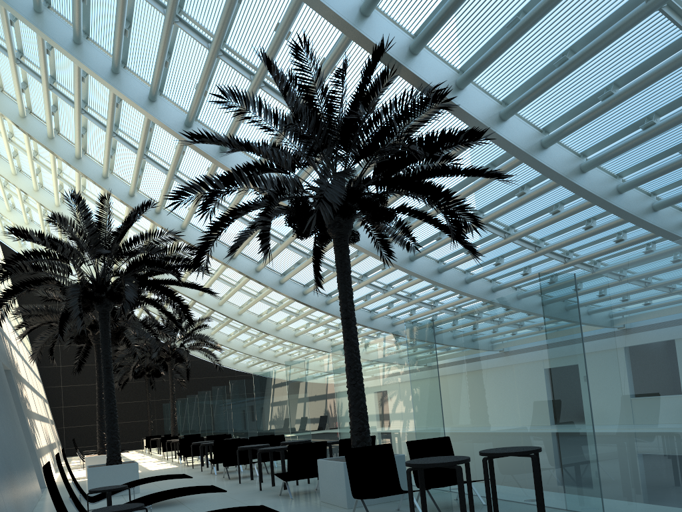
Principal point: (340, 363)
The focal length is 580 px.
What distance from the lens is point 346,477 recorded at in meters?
8.12

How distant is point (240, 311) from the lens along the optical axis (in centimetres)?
2610

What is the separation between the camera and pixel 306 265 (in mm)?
18731

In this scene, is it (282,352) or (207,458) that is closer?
(207,458)

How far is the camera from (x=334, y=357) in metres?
11.4

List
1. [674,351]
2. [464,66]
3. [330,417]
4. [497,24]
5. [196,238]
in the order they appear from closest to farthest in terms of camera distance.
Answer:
[674,351] → [464,66] → [330,417] → [196,238] → [497,24]

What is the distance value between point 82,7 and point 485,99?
341 inches

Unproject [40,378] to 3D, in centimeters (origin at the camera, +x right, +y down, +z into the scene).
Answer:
(-1770, 83, 3425)

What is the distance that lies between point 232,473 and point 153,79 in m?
9.42

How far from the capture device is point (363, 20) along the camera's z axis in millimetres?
9039

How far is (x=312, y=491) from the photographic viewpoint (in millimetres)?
10254

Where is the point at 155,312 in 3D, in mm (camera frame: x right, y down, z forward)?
(-9892, -2761, 30966)

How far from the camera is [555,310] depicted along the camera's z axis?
6.23 metres

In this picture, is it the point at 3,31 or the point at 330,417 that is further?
the point at 3,31

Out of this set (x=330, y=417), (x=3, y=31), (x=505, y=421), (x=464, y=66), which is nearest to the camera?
(x=505, y=421)

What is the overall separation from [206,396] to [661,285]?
20.9m

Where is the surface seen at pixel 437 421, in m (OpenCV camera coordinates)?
(1.46, 0.86, 8.82)

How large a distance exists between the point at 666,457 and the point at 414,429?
453cm

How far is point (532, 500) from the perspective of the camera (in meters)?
7.19

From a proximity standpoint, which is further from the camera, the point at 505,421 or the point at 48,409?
the point at 48,409

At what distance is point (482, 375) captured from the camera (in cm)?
795

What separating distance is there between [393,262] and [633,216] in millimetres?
6342

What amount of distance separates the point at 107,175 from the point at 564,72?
14.9 m
